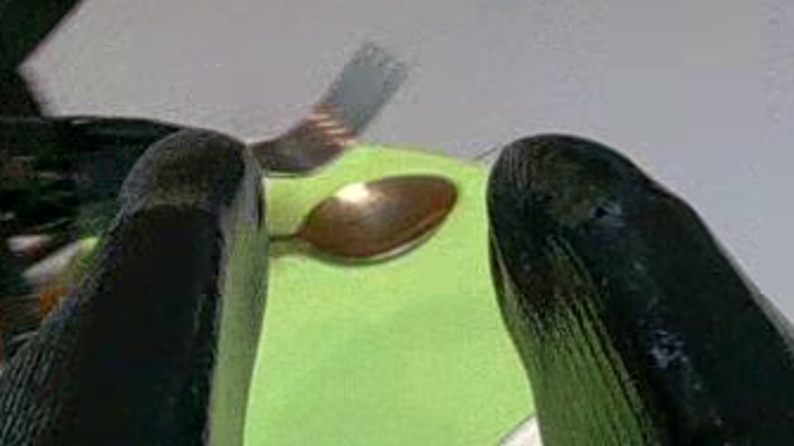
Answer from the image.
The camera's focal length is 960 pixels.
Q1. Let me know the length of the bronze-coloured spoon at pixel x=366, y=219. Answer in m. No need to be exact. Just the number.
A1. 0.06

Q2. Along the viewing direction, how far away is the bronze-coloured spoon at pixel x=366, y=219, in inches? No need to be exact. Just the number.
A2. 14

